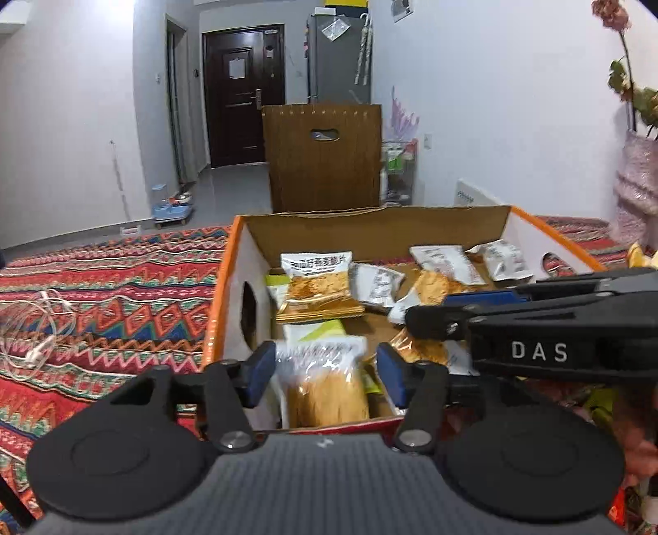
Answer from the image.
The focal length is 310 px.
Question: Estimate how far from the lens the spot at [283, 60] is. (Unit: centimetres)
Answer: 354.4 centimetres

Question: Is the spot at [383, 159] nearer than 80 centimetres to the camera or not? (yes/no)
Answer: no

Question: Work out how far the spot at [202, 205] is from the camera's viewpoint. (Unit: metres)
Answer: 2.755 metres

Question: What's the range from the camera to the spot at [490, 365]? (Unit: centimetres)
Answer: 9.5 centimetres

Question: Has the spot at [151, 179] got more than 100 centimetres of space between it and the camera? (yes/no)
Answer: yes

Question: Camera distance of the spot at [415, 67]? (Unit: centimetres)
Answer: 153.2 centimetres

